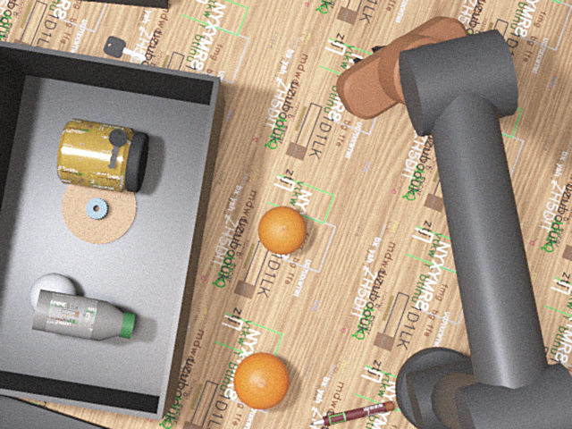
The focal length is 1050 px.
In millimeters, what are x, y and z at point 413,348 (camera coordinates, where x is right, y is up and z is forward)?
(159, -167, 1308)

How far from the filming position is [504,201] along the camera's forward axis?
897 millimetres

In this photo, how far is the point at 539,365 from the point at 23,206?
715mm

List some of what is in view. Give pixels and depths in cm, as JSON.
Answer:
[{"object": "key", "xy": [119, 48], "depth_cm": 132.4}]

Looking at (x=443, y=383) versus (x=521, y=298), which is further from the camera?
(x=443, y=383)

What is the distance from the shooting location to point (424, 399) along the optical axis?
1157mm

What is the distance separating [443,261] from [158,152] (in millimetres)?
384

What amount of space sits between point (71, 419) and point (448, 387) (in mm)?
481

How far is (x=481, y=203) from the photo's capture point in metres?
0.892

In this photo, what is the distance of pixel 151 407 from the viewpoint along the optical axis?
3.843 feet

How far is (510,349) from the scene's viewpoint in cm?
85.2

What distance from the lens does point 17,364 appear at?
4.245ft

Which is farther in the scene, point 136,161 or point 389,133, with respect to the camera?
point 389,133

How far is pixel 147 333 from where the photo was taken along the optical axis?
4.264ft

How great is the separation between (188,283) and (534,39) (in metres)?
0.546

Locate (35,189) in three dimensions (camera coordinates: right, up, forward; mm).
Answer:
(-314, 32, 1309)

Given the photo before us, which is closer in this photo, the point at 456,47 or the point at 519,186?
the point at 456,47

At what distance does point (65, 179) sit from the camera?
1251 millimetres
